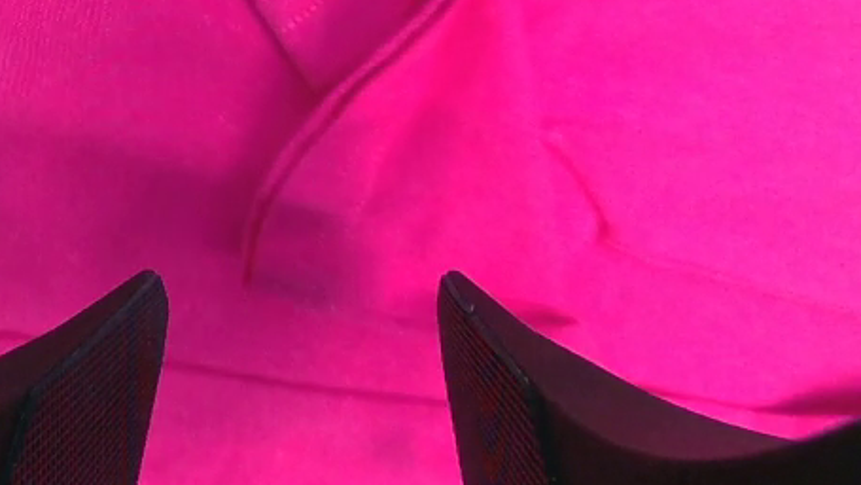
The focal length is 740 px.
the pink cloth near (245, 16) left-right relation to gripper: Left.
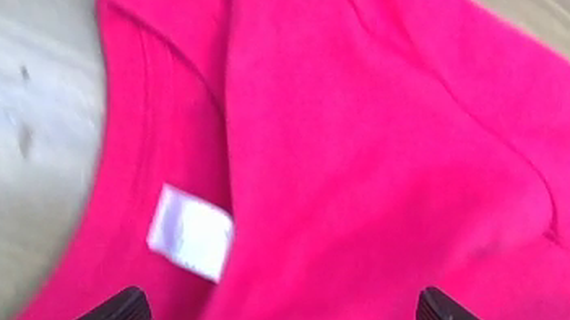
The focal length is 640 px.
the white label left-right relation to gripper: Left.
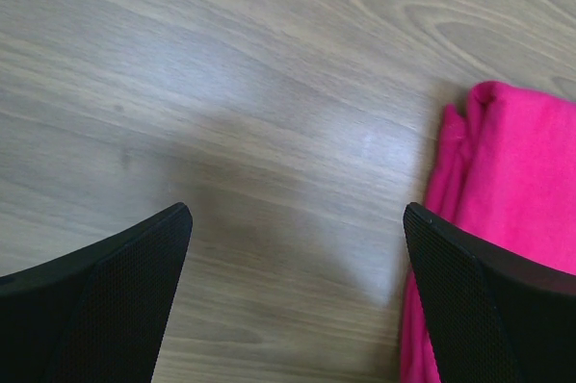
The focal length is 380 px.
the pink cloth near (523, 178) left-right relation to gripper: Right.
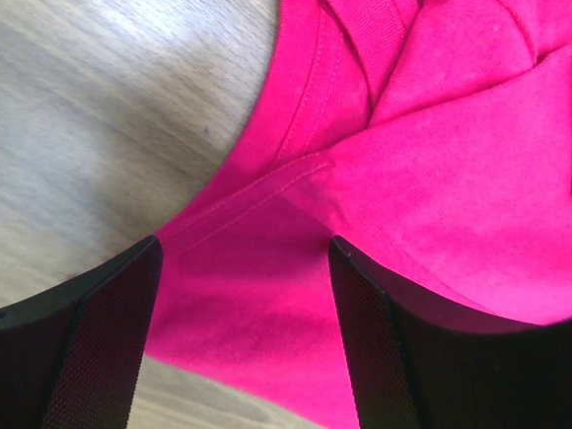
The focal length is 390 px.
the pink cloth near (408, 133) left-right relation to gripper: Right.
